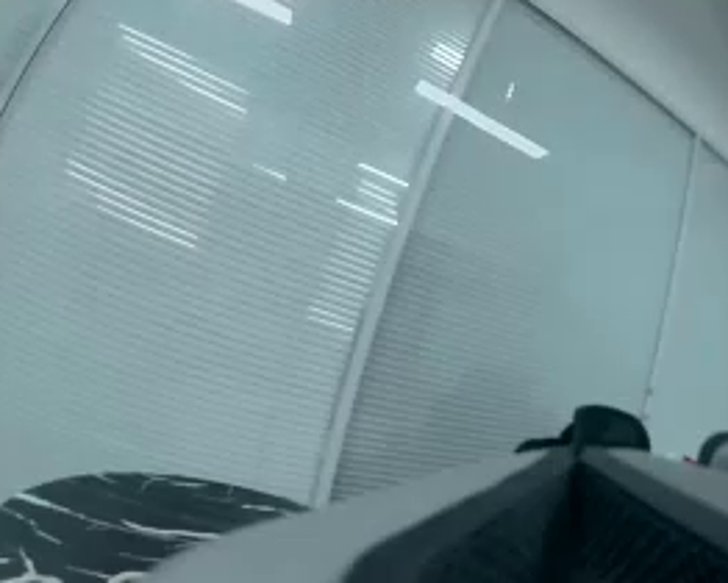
**Distance from the surface at column 523, row 131 to the surface at column 634, row 373? Tell me briefly.**
3.8 feet

**Guess how far the surface at column 332, row 406 is from the lens. Tell me briefly.**
Approximately 4.5 feet.

**How far is the surface at column 676, row 284 away from the surface at column 665, row 37? Tell me briefly.**
About 4.5 feet apart.

**Depth of the surface at column 609, row 312 from the viewer? Tell me briefly.**
About 5.0 feet.

**Determine the distance from the surface at column 332, row 406 to the surface at column 376, row 73. Tell me briefly.**
3.6 feet or so.

